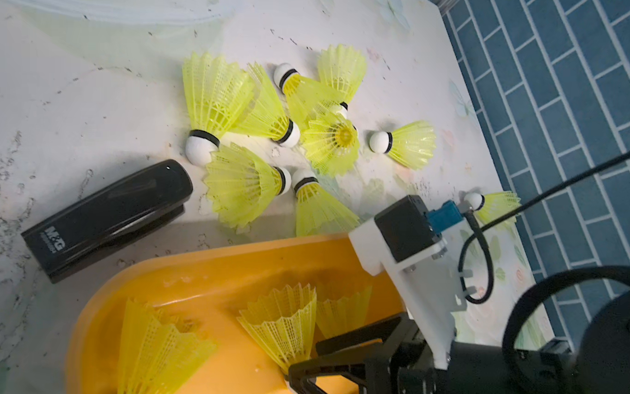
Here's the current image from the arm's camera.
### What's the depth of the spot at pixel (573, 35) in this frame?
The camera is 61.3 centimeters from the spot at pixel (573, 35).

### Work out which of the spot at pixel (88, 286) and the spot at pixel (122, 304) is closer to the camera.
The spot at pixel (122, 304), it seems.

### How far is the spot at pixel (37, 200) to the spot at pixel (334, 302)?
roughly 22.5 centimeters

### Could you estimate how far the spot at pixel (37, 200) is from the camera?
Looks like 19.6 centimeters.

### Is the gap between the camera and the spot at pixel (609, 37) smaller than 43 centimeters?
No.

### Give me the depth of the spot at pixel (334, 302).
Approximately 25.4 centimeters.

